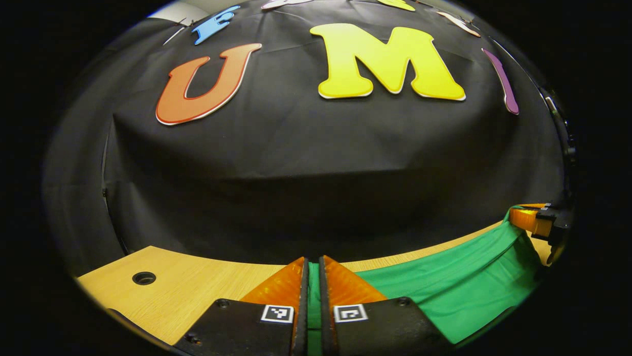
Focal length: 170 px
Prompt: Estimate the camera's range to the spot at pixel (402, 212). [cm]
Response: The depth is 27.3cm.

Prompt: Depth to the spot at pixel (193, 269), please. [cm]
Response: It's about 20.5cm away.

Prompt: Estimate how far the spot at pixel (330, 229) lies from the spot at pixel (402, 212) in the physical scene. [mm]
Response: I get 140mm.

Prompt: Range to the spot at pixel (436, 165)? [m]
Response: That's 0.254m.

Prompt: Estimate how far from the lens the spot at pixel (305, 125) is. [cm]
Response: Depth: 26.1cm.

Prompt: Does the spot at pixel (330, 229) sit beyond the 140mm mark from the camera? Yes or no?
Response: Yes

